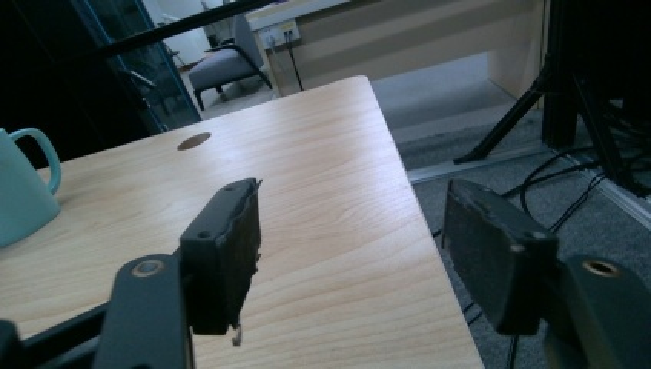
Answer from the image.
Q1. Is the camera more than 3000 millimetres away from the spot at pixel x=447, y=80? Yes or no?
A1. no

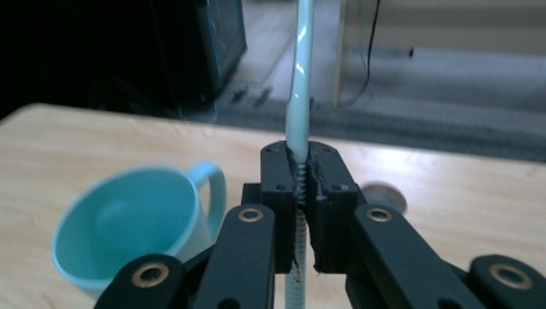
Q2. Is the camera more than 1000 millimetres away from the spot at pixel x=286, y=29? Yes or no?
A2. yes

